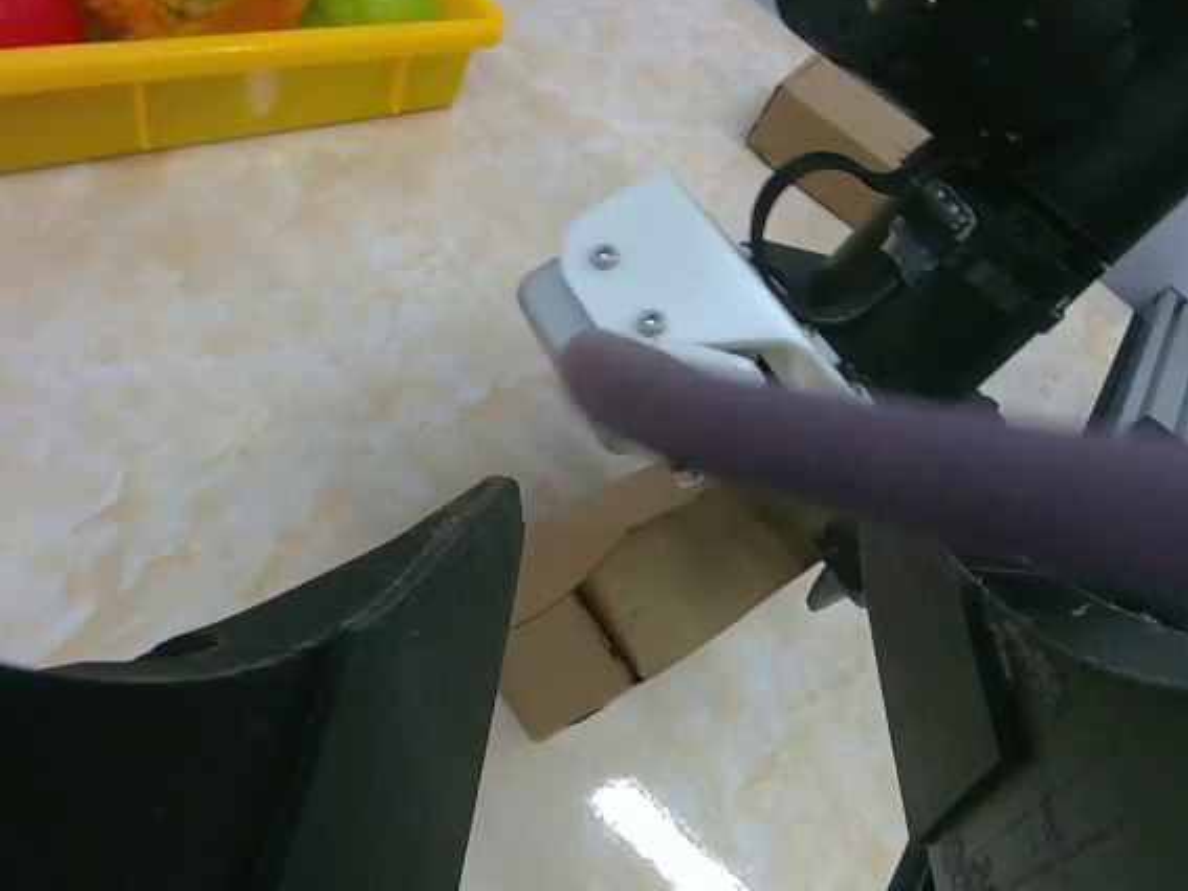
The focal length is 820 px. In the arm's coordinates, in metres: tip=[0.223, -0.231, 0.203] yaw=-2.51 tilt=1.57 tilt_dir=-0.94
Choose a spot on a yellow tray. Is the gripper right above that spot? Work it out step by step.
Yellow tray: pixel (99, 99)
Where the gripper would land: (481, 769)
Offset right in the image ≈ -0.207 m
Offset up in the image ≈ 0.221 m
Image right, in the arm's axes = (cos(yaw), sin(yaw)) = (cos(-2.51), sin(-2.51)) = (-0.807, -0.590)
Image up, in the arm's axes = (-sin(yaw), cos(yaw)) = (0.590, -0.807)
Move = offset right × image right + offset up × image up = -0.207 × (-0.807, -0.590) + 0.221 × (0.590, -0.807) = (0.297, -0.056) m
New position = tip + move = (0.223, -0.231) + (0.297, -0.056) = (0.520, -0.287) m
Length of the move = √(0.297² + (-0.056)²) = 0.302 m
Lined up (within 0.02 m)? 0.302 ≥ 0.02, so no
